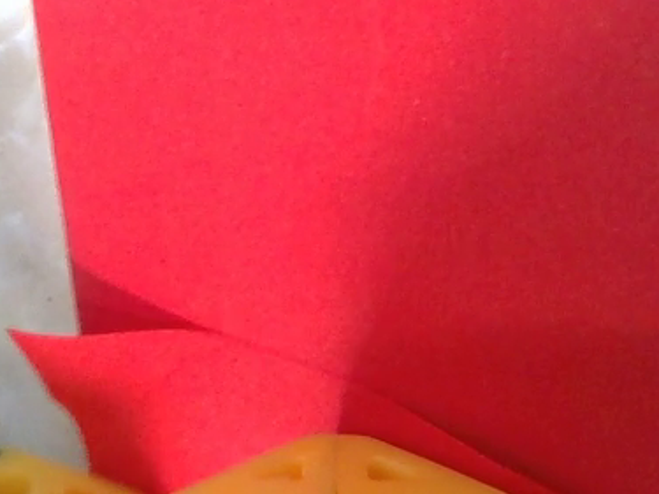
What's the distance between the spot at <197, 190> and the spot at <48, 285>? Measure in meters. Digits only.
0.050
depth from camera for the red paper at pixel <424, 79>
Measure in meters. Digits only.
0.068
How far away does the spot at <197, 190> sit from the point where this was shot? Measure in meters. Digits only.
0.094
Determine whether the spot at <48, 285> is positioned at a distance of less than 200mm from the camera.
Yes.
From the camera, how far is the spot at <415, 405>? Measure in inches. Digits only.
3.3
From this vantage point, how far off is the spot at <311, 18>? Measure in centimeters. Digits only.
7.4
